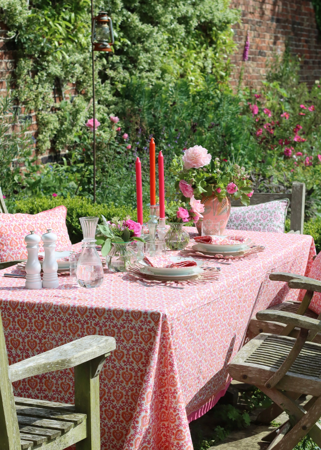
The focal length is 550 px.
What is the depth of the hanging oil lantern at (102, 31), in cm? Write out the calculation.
Edge pixels: (102, 11), (102, 51)
Actual size ~ 34.2 cm
Size in pixels = 51 - 11 = 40 px
Depth = focal length * actual size / size in pixels = 550 * 34.2 / 40 = 470.2 cm
